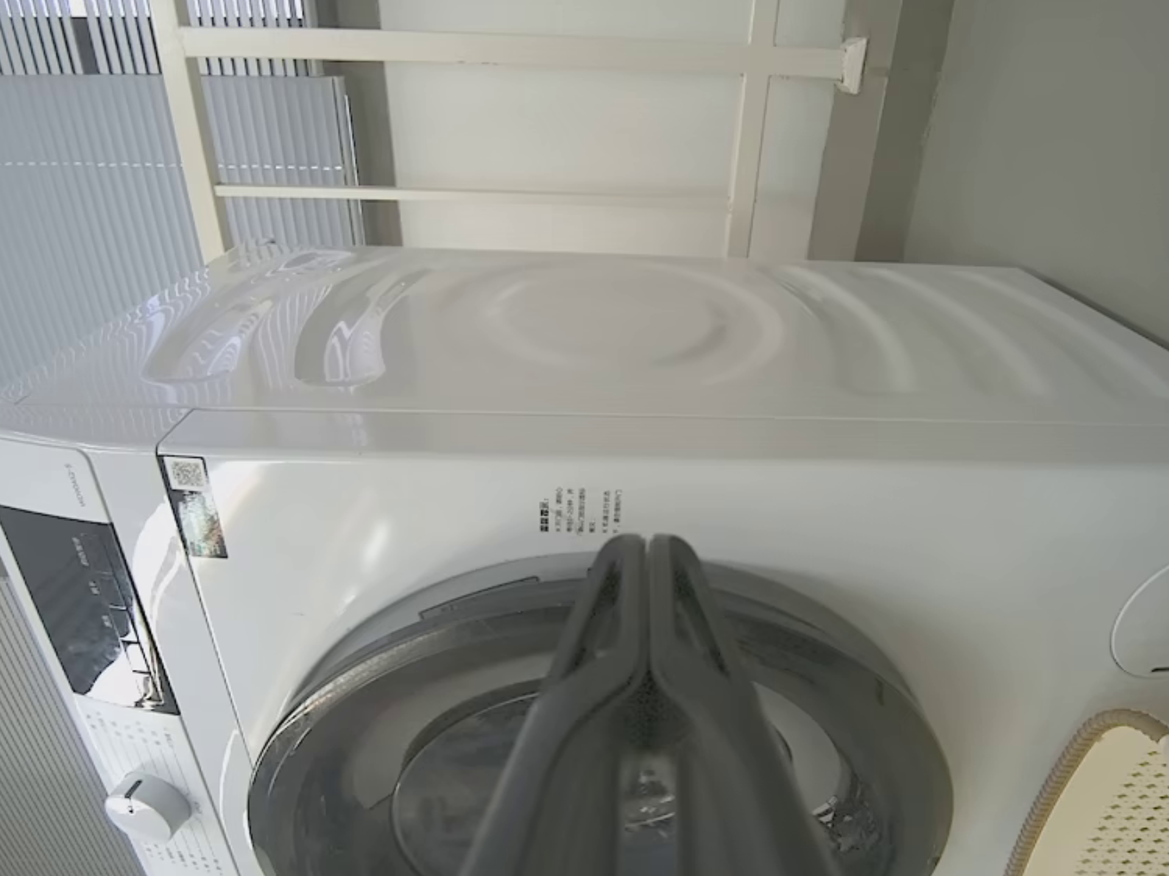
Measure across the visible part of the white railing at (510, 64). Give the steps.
Real size ≈ 89.1 cm
Edges: (160, 66), (862, 62)
Apparent size = sqrt((862 - 160)^2 + (66 - 62)^2) = 702 px
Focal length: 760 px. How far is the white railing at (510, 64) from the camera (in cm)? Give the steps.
Depth = focal length * real size / apparent size = 760 * 89.1 / 702 = 96.5 cm
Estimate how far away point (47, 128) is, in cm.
115.5
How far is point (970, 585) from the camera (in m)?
0.44
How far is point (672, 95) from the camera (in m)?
1.09
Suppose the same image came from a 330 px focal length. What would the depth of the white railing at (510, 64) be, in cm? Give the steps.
Depth = focal length * real size / apparent size = 330 * 89.1 / 702 = 41.9 cm
